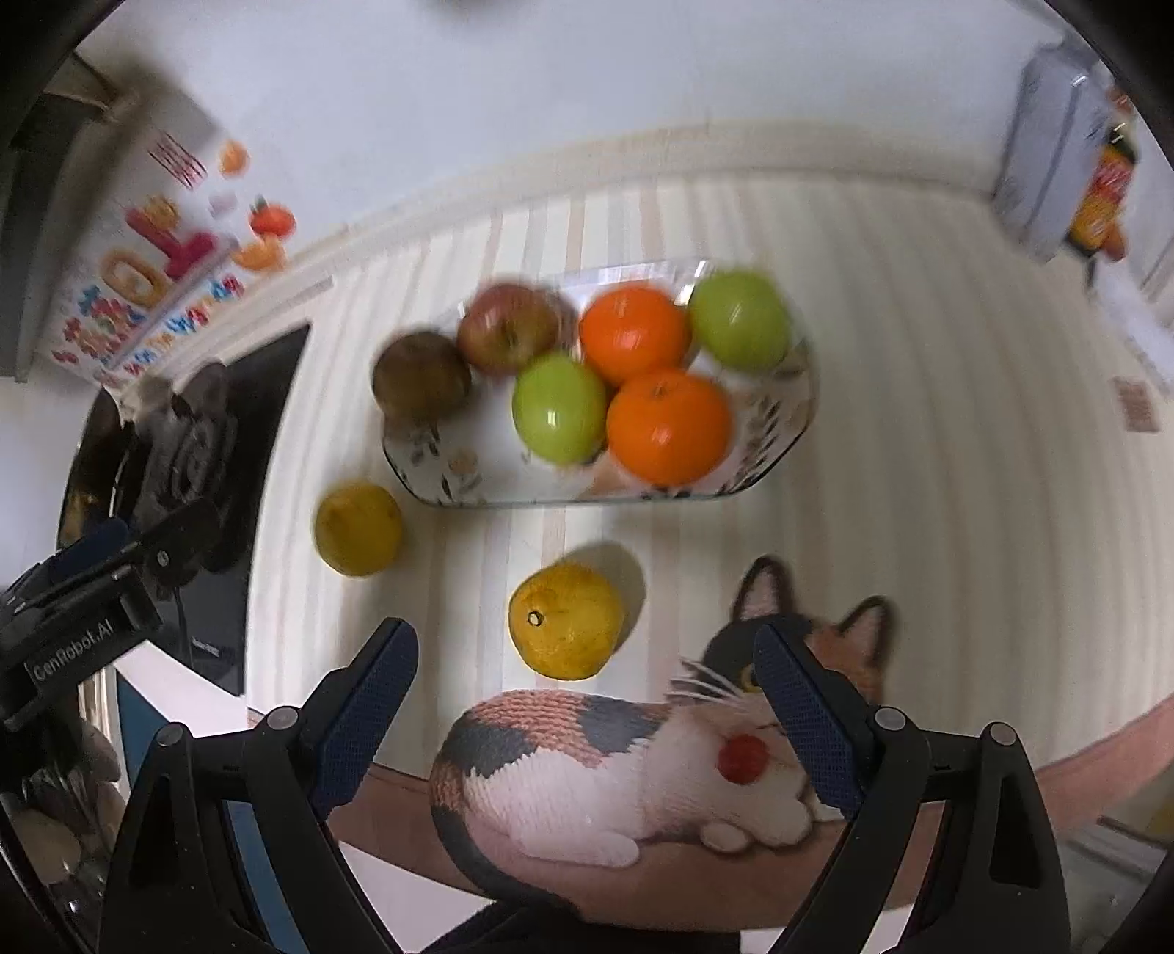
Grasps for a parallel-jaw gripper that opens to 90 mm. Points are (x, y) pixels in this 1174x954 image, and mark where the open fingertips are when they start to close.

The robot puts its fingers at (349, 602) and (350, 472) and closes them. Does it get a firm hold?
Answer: Yes

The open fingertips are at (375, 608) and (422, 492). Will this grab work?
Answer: No

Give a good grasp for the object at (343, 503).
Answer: [[354, 594], [371, 469]]

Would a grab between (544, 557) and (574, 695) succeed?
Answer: Yes

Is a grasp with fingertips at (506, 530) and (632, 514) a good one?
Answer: No

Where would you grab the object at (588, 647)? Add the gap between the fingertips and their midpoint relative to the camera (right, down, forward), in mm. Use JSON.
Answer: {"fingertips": [[566, 700], [572, 543]], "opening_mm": 80, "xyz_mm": [-7, 61, 219]}

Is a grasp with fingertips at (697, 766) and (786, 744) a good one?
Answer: Yes

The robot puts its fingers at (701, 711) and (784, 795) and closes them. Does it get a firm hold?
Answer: Yes

